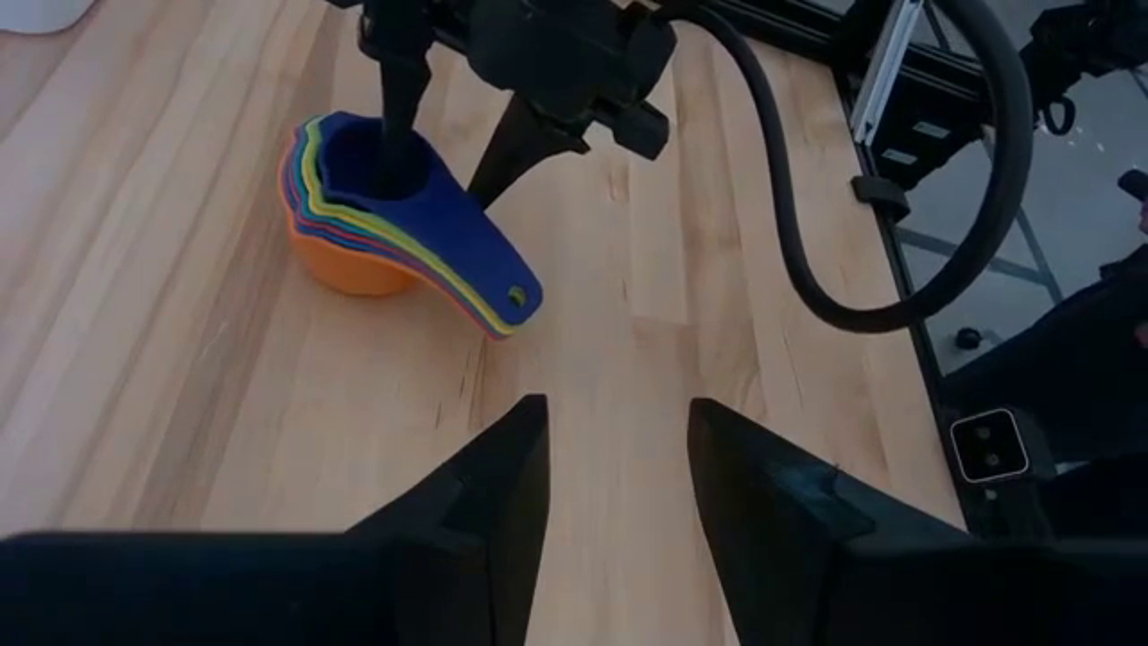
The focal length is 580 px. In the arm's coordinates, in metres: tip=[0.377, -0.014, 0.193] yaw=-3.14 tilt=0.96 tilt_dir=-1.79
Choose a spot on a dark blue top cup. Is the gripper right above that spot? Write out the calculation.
Dark blue top cup: pixel (386, 164)
Going straight down, the gripper lands at: (469, 595)
Error right in the picture ≈ -0.071 m
Error up in the picture ≈ 0.175 m
Picture right, in the arm's axes = (cos(yaw), sin(yaw)) = (cos(-3.14), sin(-3.14)) = (-1.000, -0.002)
Picture up, in the arm's axes = (-sin(yaw), cos(yaw)) = (0.002, -1.000)
Move = error right × picture right + error up × picture up = -0.071 × (-1.000, -0.002) + 0.175 × (0.002, -1.000) = (0.071, -0.175) m
Target = tip + move = (0.377, -0.014) + (0.071, -0.175) = (0.448, -0.189) m
Length of the move = √(0.071² + (-0.175)²) = 0.189 m
Lined up (within 0.02 m)? 0.189 ≥ 0.02, so no
